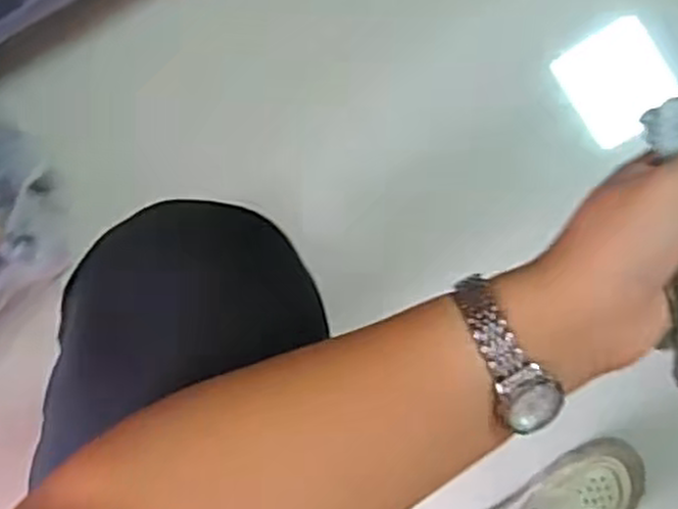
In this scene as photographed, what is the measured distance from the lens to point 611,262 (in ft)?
1.01

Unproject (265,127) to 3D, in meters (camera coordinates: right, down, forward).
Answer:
(-0.085, -0.149, 0.948)

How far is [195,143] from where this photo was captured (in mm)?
938

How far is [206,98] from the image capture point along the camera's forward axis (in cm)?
93.3

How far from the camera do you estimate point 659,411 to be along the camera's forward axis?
1045 mm

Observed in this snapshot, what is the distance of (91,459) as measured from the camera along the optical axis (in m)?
0.31

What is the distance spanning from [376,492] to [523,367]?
0.264 ft

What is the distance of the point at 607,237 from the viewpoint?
12.12 inches

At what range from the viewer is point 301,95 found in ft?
3.11

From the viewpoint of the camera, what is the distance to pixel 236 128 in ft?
3.09

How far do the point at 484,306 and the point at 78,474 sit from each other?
17.4cm

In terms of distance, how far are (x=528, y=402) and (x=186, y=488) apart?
142 millimetres

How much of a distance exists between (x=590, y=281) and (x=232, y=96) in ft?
2.28

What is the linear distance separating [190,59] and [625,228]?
0.71 m

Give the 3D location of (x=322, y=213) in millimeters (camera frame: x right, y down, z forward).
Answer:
(-19, -48, 968)

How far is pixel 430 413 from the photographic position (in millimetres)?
311

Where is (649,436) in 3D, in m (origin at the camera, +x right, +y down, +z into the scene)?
(0.434, 0.255, 1.045)
